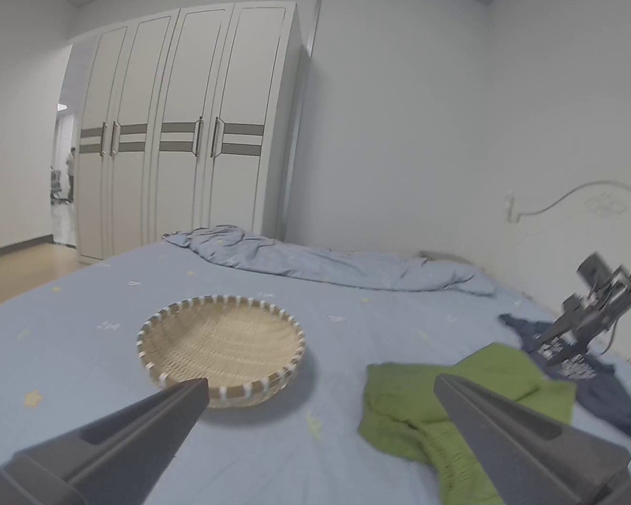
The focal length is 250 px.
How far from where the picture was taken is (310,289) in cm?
83.2

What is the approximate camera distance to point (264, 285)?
81.0 centimetres

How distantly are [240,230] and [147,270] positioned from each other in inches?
21.18

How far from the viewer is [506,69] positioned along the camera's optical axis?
1.30 m

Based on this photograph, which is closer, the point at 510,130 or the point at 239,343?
the point at 239,343

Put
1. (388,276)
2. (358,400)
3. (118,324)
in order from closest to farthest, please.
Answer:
(358,400) → (118,324) → (388,276)

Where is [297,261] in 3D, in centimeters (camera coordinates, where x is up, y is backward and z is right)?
(-3.5, -99.4, -7.1)

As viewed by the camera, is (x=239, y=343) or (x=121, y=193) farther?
(x=121, y=193)

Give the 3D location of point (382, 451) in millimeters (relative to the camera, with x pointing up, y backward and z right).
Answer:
(-277, -275, 92)

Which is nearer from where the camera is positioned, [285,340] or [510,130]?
[285,340]

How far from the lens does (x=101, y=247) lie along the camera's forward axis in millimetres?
1514

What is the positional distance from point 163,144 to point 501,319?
6.474 ft

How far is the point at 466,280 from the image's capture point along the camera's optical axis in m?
1.06

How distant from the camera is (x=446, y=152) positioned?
1775 millimetres

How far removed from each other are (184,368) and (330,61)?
213.9 cm

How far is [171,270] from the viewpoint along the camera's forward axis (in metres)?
0.80

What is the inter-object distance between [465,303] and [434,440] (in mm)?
775

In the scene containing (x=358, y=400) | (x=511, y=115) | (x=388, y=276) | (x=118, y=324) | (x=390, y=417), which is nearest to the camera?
(x=390, y=417)

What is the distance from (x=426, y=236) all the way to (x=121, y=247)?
236.5cm

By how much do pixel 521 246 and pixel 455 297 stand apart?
69.1 cm

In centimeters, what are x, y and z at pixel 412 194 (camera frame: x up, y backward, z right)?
(46.7, -186.7, 77.3)

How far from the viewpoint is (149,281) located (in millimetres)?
694

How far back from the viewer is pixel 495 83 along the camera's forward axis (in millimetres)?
1487
